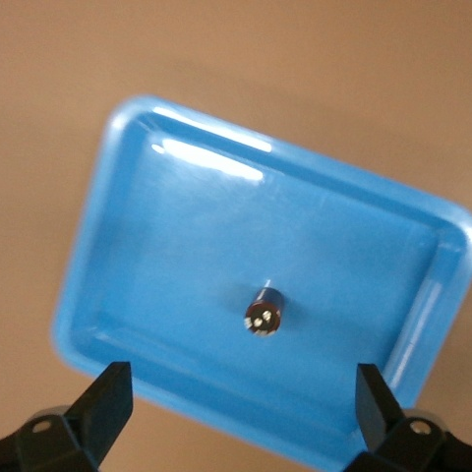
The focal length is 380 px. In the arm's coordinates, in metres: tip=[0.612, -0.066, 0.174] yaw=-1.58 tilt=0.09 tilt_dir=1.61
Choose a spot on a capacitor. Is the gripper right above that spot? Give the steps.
Capacitor: at (263, 315)
Spot straight below the gripper: (273, 296)
Gap right in the picture ≈ -0.008 m
Gap up in the picture ≈ -0.011 m
Picture right, in the arm's axes = (cos(yaw), sin(yaw)) = (cos(-1.58), sin(-1.58)) = (-0.009, -1.000)
Picture up, in the arm's axes = (-sin(yaw), cos(yaw)) = (1.000, -0.009)
Move = gap right × picture right + gap up × picture up = -0.008 × (-0.009, -1.000) + (-0.011) × (1.000, -0.009) = (-0.011, 0.008) m
New position = tip + move = (0.612, -0.066) + (-0.011, 0.008) = (0.601, -0.058) m
Length of the move = √((-0.011)² + 0.008²) = 0.014 m
Lined up (within 0.02 m)? 0.014 < 0.02, so yes
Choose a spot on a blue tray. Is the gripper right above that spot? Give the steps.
Blue tray: at (208, 210)
Spot straight below the gripper: (273, 296)
Gap right in the picture ≈ -0.061 m
Gap up in the picture ≈ 0.072 m
Picture right, in the arm's axes = (cos(yaw), sin(yaw)) = (cos(-1.58), sin(-1.58)) = (-0.009, -1.000)
Picture up, in the arm's axes = (-sin(yaw), cos(yaw)) = (1.000, -0.009)
Move = gap right × picture right + gap up × picture up = -0.061 × (-0.009, -1.000) + 0.072 × (1.000, -0.009) = (0.073, 0.060) m
New position = tip + move = (0.612, -0.066) + (0.073, 0.060) = (0.685, -0.006) m
Length of the move = √(0.073² + 0.060²) = 0.094 m
Lined up (within 0.02 m)? 0.094 ≥ 0.02, so no
